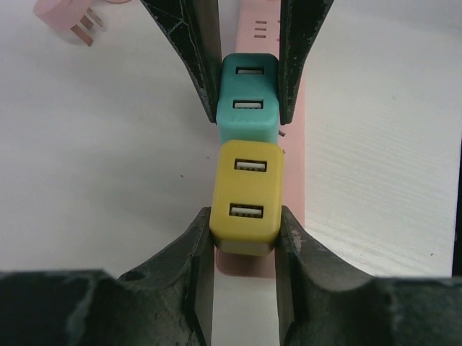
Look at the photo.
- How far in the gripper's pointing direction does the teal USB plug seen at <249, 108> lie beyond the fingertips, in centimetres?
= 1.9
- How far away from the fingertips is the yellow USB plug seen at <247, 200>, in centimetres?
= 3.8
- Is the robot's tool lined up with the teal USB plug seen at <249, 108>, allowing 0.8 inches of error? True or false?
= false
